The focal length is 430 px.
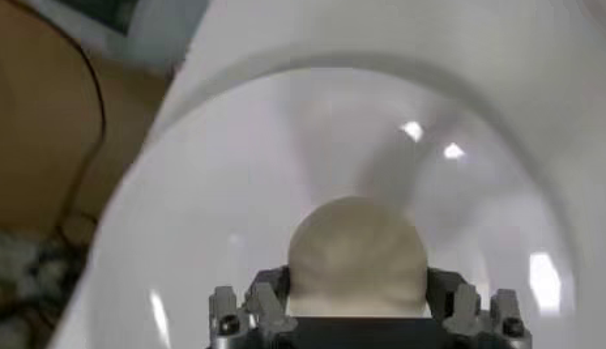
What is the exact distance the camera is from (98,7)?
32.85 inches

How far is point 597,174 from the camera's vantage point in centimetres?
28.9

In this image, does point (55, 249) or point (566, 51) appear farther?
point (55, 249)

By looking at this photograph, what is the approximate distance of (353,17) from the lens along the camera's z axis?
295 millimetres

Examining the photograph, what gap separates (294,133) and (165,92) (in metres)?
0.798

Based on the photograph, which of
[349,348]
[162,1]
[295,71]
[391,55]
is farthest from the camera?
[162,1]

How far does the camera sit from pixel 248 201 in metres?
0.299

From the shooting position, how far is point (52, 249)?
3.433 ft

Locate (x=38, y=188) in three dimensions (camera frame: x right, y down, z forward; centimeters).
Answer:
(-61.7, 3.4, 104.8)

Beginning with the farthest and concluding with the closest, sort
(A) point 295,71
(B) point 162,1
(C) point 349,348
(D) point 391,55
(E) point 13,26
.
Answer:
(E) point 13,26
(B) point 162,1
(D) point 391,55
(A) point 295,71
(C) point 349,348

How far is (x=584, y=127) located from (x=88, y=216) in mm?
1041

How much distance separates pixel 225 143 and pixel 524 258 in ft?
0.705

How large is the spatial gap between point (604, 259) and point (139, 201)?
0.328 m

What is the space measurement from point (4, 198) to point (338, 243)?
1105mm

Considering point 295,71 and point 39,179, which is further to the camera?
point 39,179

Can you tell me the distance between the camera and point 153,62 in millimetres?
837

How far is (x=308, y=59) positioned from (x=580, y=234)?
231 millimetres

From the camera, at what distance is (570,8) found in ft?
0.934

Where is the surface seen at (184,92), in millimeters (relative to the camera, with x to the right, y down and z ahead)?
(-82, -57, 306)

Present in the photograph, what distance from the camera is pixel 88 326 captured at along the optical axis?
11.35 inches

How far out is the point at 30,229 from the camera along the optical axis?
1.057 m

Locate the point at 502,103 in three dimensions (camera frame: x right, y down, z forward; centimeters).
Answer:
(14.1, -5.0, 29.1)

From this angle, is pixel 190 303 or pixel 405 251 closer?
pixel 405 251
